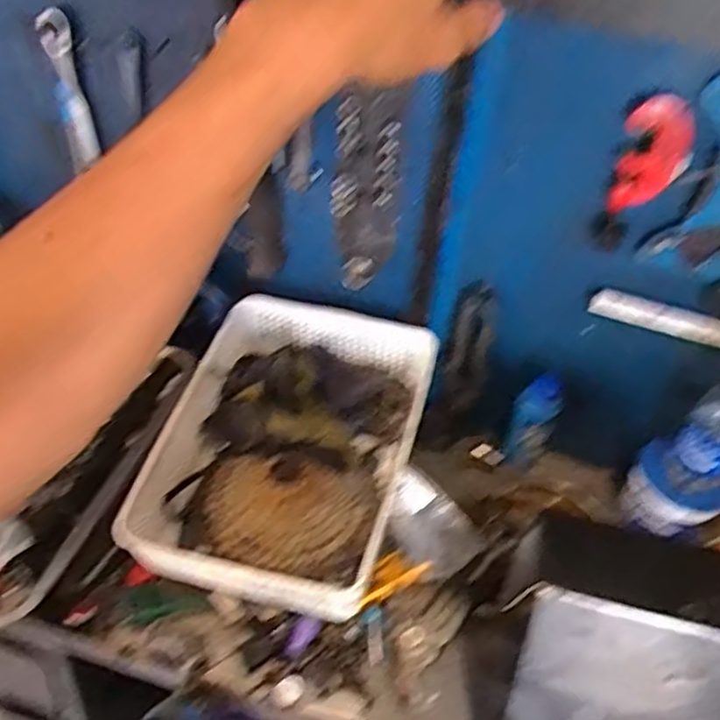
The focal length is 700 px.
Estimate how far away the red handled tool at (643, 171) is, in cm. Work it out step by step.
Opposite edges: (658, 91), (611, 251)
Physical size across the line of sight ≈ 15.7 cm
Size in the image = sqrt((658 - 611)^2 + (251 - 91)^2) = 167 px
Depth = focal length * physical size / size in the image = 700 * 15.7 / 167 = 65.8 cm
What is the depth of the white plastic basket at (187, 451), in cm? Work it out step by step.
Opposite edges: (322, 305), (229, 595)
Physical size across the line of sight ≈ 33.5 cm
Size in the image = sqrt((322 - 229)^2 + (595 - 305)^2) = 305 px
Depth = focal length * physical size / size in the image = 700 * 33.5 / 305 = 76.9 cm
